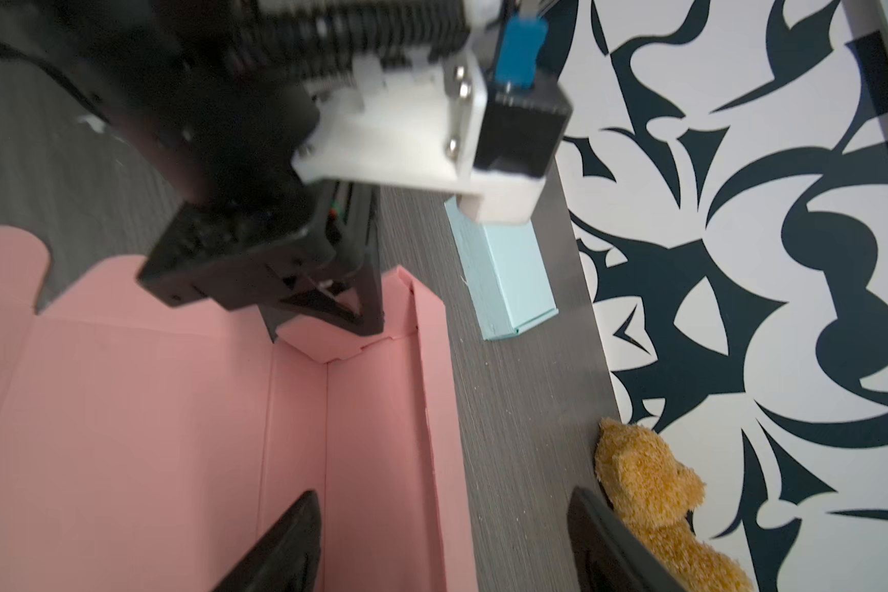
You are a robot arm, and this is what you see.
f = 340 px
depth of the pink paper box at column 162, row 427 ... 17 cm
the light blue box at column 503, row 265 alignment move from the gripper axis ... right by 6 cm, down by 4 cm
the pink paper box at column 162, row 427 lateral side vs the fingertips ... left
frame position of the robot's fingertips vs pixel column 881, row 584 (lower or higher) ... higher
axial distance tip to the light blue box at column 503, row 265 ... 28 cm
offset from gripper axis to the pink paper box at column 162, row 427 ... left by 14 cm, down by 4 cm
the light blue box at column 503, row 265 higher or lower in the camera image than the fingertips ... higher
